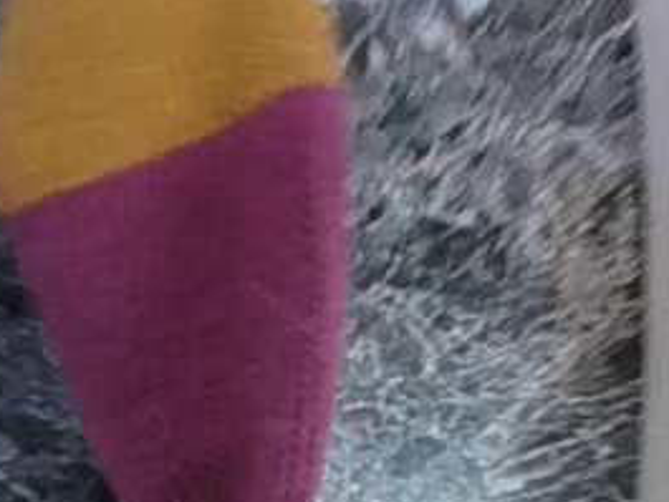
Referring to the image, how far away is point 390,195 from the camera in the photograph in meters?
0.144

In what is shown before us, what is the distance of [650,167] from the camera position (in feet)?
0.512

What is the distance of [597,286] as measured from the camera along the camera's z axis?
0.515ft

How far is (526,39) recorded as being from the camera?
5.86 inches

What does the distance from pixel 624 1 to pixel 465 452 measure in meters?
0.088

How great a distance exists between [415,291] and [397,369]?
1.4 centimetres

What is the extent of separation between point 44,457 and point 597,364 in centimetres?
10.0

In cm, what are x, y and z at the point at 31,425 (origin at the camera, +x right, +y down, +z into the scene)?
(-4.8, 2.9, 13.2)

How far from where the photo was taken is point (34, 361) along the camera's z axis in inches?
5.17

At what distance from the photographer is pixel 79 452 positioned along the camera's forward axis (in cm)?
13.5

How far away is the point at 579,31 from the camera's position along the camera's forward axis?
0.152 metres

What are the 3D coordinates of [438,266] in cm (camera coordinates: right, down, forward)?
(1.8, 0.3, 14.8)

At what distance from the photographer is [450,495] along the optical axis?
0.500 ft

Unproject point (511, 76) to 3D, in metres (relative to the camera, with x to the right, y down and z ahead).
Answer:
(0.031, -0.030, 0.149)

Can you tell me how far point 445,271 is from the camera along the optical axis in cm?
14.8
